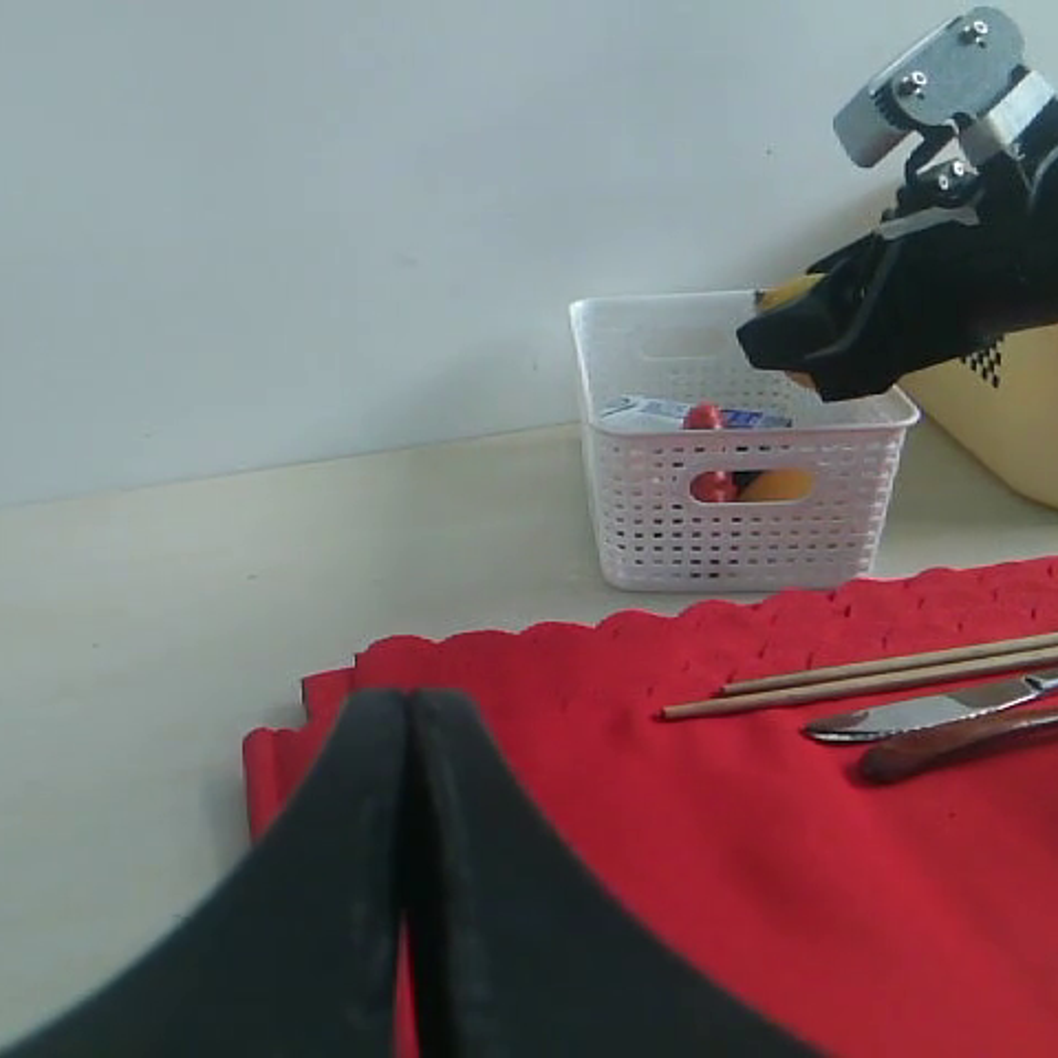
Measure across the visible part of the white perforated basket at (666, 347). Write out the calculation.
Actual span ≈ 14.4 cm
Edge pixels: (584, 449), (903, 433)
Span in pixels = √((903 − 584)² + (449 − 433)²) = 319 px
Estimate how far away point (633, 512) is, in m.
0.532
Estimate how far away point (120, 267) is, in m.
0.650
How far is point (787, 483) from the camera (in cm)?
51.7
